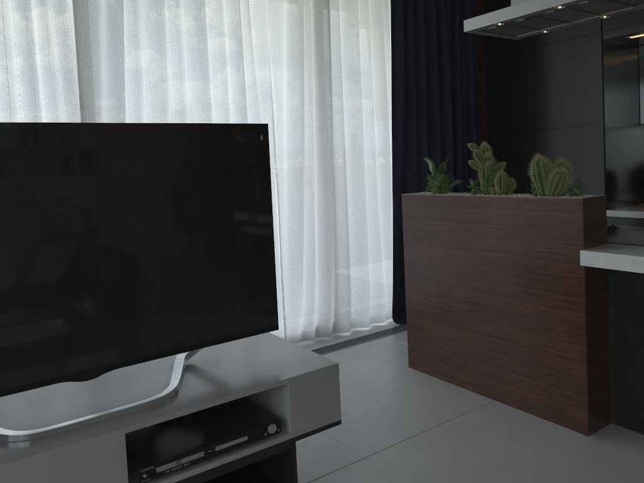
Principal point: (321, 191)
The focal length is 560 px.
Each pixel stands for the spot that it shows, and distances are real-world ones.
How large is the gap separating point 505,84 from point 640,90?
902 mm

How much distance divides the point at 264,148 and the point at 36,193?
701mm

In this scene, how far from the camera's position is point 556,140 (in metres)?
3.92

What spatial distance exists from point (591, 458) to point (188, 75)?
2.64 meters

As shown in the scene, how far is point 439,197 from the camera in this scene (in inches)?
111

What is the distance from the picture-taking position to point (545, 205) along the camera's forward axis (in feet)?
7.64

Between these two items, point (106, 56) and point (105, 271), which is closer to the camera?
point (105, 271)

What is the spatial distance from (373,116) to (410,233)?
1.13 m

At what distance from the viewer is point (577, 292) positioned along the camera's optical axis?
2239 mm

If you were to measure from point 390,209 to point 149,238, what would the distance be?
8.16 feet

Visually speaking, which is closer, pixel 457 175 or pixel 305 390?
pixel 305 390

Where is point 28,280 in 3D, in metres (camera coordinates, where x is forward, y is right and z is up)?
(1.46, -0.77, -0.23)

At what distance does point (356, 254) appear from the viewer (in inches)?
150

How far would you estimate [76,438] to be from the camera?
4.47ft

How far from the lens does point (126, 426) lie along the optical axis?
4.64ft

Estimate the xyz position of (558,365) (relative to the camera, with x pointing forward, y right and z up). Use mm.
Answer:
(2327, 992, -725)

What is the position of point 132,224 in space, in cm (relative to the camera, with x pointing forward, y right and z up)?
(161, -55, -9)

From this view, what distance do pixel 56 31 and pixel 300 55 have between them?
137 centimetres

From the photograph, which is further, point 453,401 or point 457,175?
point 457,175

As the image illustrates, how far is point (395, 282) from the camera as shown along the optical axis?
12.9 feet

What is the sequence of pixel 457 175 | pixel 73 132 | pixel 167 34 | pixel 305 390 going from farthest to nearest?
pixel 457 175
pixel 167 34
pixel 305 390
pixel 73 132

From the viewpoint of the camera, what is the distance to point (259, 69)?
3.36 m

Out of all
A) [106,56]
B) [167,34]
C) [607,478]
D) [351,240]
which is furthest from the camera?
[351,240]
